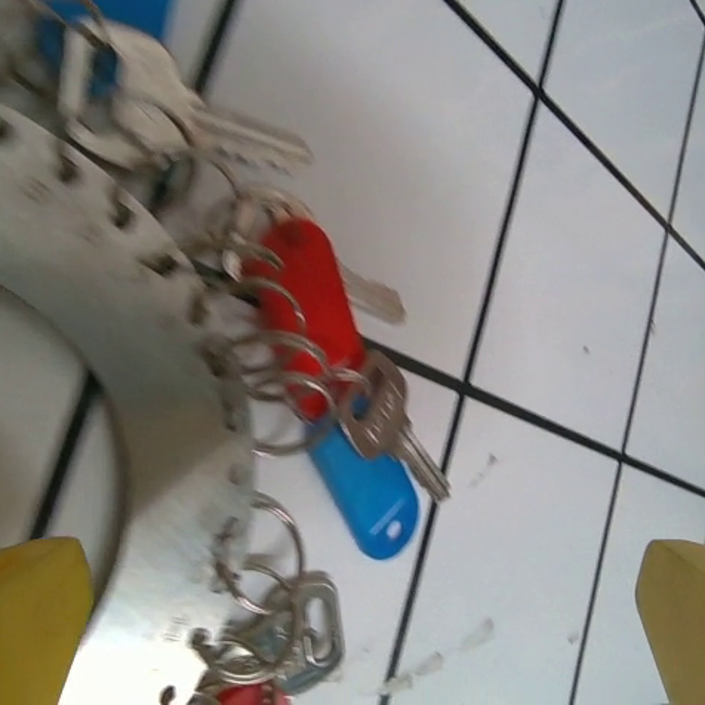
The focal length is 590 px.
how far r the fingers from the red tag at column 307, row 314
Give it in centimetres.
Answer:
5.6
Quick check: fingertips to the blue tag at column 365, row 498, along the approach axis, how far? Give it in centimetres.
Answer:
4.6
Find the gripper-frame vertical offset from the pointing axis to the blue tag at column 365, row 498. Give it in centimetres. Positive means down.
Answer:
2.5
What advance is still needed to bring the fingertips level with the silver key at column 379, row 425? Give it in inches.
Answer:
2.1
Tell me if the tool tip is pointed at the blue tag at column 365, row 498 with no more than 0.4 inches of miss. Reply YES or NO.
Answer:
NO
